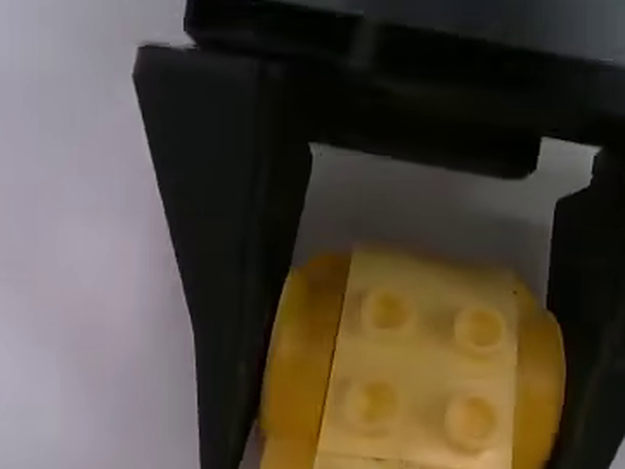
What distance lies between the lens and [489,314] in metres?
0.115

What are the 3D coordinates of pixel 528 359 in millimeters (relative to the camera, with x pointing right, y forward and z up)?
(39, 116, -22)

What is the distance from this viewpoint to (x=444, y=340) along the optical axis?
114mm

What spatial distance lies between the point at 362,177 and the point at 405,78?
0.078m

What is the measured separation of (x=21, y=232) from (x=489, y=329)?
111 mm

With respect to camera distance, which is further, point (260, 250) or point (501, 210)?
point (501, 210)

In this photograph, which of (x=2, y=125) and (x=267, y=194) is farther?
(x=2, y=125)

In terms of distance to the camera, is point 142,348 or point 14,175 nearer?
point 142,348

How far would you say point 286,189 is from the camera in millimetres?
120

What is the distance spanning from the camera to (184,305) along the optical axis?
158 millimetres

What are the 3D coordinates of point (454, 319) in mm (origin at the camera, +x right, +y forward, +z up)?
(25, 115, -15)

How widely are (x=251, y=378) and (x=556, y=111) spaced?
68 millimetres

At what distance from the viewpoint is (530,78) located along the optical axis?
0.096 m

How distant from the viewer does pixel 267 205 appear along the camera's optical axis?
4.24 inches

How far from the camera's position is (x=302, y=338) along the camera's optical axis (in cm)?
11.8

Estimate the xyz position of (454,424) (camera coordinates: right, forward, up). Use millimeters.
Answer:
(23, 107, -31)

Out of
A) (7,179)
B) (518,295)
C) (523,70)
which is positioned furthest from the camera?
(7,179)

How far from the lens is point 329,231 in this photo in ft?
0.556

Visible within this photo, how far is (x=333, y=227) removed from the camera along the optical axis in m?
0.170

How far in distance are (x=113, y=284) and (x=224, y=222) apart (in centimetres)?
6.3

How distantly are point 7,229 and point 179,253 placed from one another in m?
0.074

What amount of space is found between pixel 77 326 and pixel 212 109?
7.6cm

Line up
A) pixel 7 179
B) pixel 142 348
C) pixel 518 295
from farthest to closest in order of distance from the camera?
pixel 7 179 → pixel 142 348 → pixel 518 295
